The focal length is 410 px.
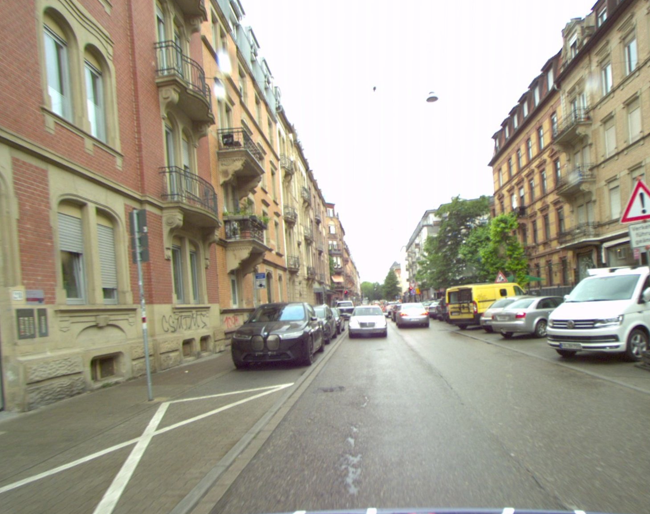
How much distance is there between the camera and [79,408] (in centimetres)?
750

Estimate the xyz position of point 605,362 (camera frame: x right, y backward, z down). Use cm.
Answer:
(641, -831, 237)

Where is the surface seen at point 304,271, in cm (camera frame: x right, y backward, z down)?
(-149, -3524, 139)

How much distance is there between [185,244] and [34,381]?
670cm

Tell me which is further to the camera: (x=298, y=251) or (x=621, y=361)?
(x=298, y=251)

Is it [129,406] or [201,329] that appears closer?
[129,406]

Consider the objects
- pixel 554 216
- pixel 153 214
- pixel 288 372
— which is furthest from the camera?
pixel 554 216

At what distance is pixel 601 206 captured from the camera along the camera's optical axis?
23139 mm

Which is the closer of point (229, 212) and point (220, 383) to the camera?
point (220, 383)

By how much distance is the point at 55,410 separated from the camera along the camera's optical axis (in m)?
7.40

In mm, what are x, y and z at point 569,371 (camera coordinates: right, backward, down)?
(5172, -7755, 2393)

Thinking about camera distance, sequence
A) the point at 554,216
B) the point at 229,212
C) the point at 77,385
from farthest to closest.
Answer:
1. the point at 554,216
2. the point at 229,212
3. the point at 77,385

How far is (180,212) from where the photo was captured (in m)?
11.9

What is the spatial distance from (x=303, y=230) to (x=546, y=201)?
20.1 meters

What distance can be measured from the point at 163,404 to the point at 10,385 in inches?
85.5

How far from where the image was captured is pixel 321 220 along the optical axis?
4720 centimetres

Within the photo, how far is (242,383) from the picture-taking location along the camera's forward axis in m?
9.00

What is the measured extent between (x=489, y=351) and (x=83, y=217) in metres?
10.9

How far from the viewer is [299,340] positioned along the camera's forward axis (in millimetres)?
9861

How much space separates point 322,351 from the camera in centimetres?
1308

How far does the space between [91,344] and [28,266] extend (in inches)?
78.4

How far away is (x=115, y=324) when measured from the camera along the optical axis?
9.50m

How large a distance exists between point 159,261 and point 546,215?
98.4ft
